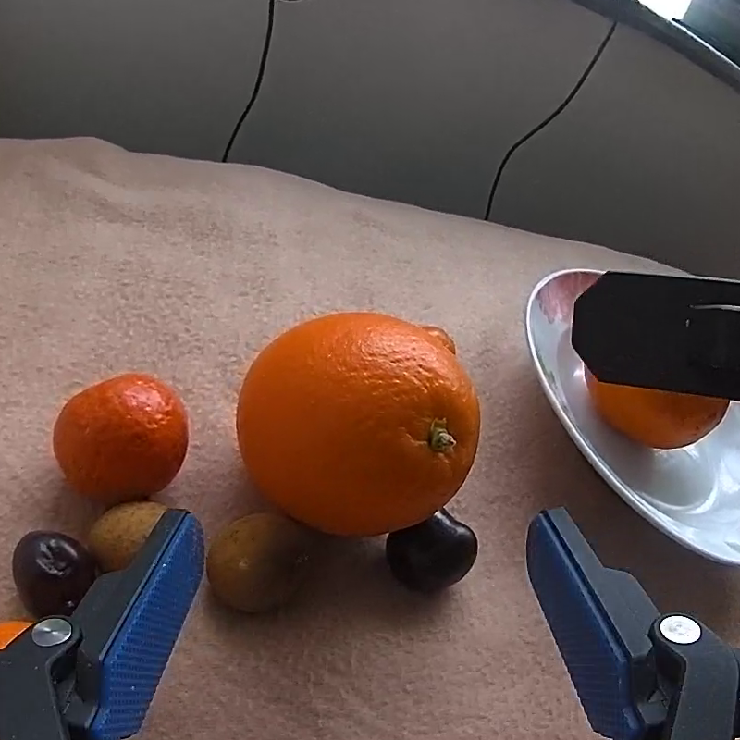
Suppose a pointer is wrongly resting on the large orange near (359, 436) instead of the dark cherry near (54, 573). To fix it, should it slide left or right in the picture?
Left.

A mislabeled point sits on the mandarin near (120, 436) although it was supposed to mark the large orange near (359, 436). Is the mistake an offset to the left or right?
Left.

